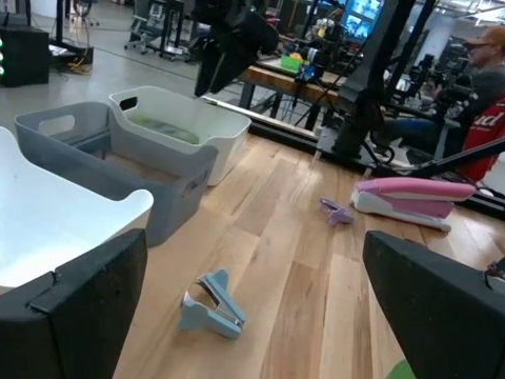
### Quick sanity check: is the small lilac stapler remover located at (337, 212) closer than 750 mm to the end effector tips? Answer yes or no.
Yes.

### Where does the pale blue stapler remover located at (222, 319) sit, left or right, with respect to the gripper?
Left.

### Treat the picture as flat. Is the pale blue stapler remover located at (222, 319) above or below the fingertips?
Below.

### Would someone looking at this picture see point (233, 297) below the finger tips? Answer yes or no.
Yes.

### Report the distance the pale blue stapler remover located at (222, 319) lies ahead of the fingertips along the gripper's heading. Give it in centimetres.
12.6 cm.

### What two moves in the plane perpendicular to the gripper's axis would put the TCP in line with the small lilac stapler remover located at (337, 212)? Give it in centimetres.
14.8 cm right, then 13.8 cm down.

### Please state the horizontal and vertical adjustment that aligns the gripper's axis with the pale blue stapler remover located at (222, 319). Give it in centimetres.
1.4 cm left, then 13.4 cm down.

